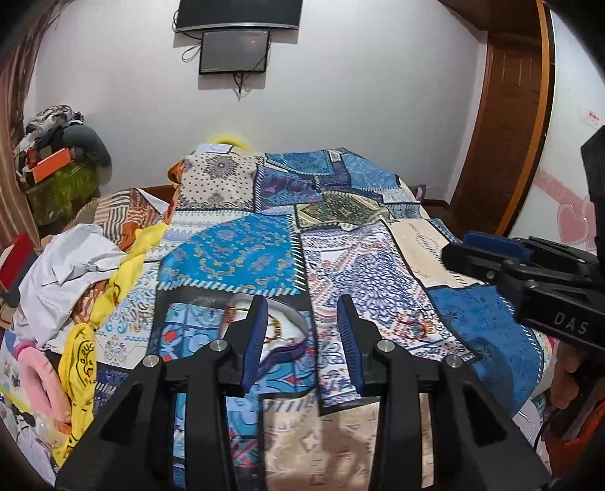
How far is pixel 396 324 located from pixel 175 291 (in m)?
0.287

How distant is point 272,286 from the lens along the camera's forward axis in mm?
326

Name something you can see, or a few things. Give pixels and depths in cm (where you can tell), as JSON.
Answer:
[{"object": "patchwork bedspread", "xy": [378, 264], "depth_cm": 31.8}, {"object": "round purple-rimmed tray", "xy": [293, 319], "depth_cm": 25.5}, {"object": "red-and-gold beaded necklace", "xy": [277, 329]}, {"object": "wooden door", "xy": [507, 113]}]

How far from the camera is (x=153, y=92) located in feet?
3.224

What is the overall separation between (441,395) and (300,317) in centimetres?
20.7

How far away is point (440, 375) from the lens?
0.062m

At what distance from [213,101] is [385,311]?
1.458 meters

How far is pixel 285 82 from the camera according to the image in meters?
1.188

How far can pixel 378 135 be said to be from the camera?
1.546 meters

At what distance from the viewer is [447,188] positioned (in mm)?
2033

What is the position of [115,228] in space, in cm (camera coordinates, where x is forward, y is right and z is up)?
(68.7, -73.2, 6.0)

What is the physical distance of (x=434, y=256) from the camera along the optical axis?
0.393m

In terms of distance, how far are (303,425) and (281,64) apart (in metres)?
1.579

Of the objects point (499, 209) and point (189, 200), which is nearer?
point (189, 200)

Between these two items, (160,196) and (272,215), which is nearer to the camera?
(272,215)

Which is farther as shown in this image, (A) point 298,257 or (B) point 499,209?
(B) point 499,209

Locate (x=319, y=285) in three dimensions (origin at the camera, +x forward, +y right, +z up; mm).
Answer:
(338, 24, -61)

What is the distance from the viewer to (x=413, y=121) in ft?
4.970
